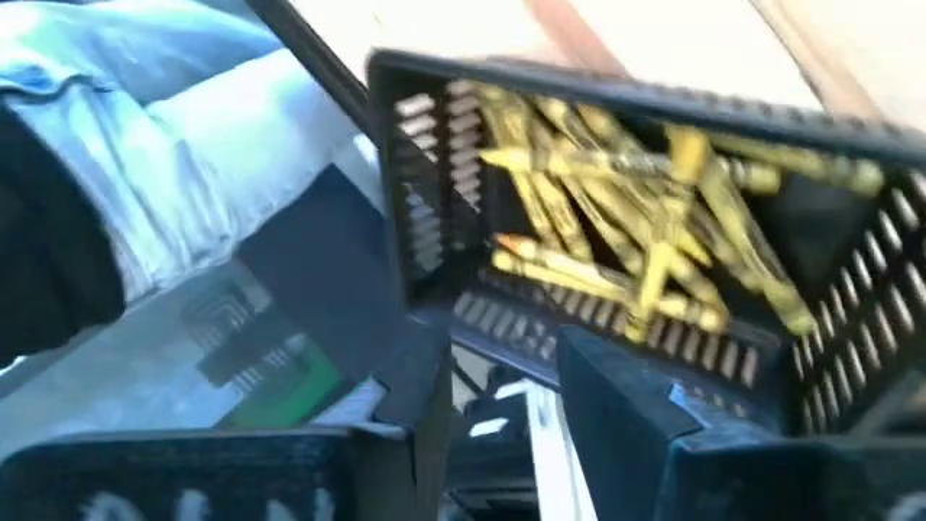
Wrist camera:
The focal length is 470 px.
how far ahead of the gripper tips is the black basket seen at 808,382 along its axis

Looks like 35 mm.

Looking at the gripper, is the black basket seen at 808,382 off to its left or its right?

Right, judging by the image.

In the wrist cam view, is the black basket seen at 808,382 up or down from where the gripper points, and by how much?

36 mm down in the tool frame.

